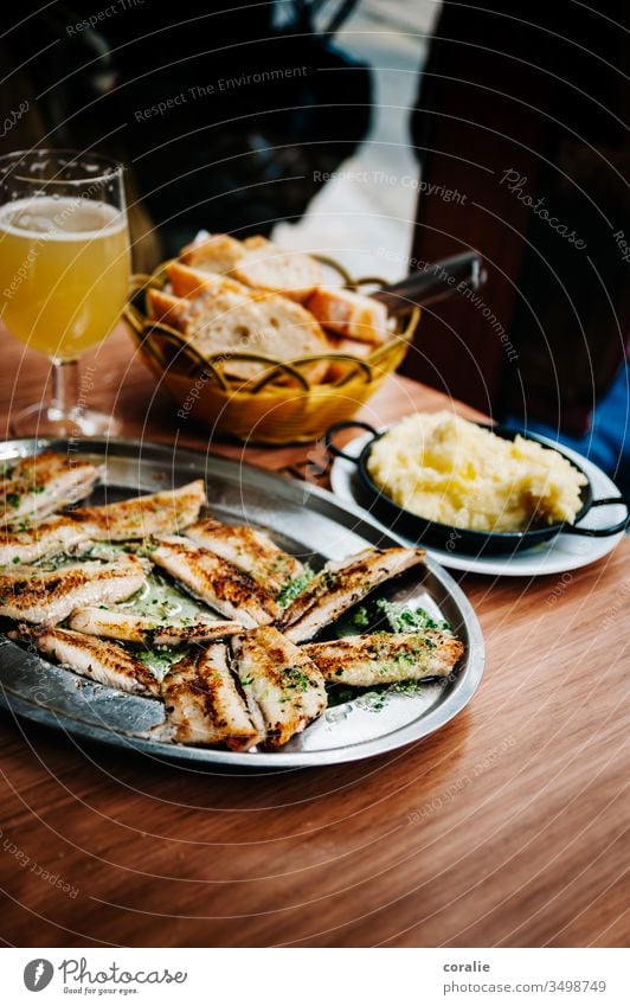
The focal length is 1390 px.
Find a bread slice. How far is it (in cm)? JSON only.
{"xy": [245, 328], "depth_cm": 100.1}
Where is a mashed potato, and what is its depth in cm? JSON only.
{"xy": [474, 474], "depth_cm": 90.3}
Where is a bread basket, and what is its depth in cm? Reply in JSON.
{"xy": [280, 383], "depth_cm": 98.0}
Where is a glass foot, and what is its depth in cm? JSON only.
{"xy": [63, 422], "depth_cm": 99.4}
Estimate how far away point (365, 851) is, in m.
0.69
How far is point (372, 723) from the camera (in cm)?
73.3
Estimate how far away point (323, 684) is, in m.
0.74
